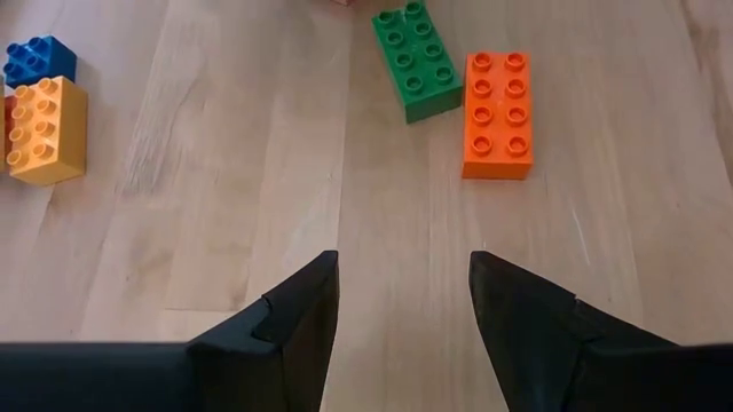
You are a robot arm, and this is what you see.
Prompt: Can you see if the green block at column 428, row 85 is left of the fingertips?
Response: no

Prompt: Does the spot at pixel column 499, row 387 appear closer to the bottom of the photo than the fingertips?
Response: yes

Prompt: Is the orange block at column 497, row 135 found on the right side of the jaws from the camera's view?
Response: yes

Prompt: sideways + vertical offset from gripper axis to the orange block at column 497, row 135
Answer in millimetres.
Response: 51 mm right, 28 mm up

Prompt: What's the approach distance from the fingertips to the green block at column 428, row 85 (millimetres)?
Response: 106 mm

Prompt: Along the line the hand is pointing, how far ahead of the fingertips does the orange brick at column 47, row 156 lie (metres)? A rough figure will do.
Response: 0.12 m

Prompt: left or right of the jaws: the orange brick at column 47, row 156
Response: left

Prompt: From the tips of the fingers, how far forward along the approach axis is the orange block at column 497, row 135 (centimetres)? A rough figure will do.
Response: 8 cm

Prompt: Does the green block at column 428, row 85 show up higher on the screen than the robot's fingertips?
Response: yes

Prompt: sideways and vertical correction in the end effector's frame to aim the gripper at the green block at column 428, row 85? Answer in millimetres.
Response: 20 mm right, 50 mm up

